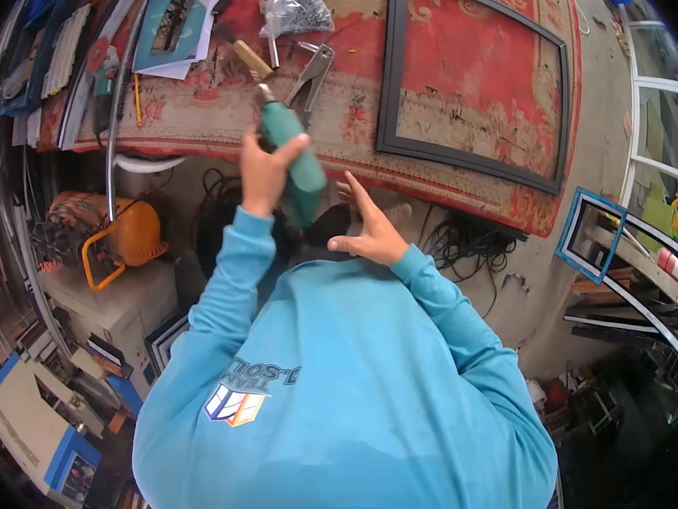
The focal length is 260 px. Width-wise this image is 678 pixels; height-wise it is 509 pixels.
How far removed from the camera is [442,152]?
20.35 inches

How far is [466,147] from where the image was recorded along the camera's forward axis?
511 mm

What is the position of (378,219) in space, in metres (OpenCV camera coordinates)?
(0.063, -0.056, 0.408)

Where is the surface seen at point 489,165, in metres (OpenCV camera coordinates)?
(0.368, -0.212, 0.529)

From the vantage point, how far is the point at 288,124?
1.136 feet

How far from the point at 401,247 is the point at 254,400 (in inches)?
12.36

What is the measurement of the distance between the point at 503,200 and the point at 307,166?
1.672 feet

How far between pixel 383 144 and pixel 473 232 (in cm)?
108.8

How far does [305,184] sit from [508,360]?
0.404 meters

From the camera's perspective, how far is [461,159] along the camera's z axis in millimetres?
523

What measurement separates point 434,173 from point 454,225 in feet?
3.091

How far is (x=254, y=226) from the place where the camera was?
340 mm

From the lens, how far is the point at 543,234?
23.25 inches

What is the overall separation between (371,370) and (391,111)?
47.5 centimetres

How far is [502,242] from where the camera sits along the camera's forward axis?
4.517 feet

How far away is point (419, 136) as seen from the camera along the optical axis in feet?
1.645

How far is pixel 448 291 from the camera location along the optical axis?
1.283ft

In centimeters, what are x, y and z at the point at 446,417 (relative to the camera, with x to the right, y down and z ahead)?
(10.0, 15.2, 19.2)
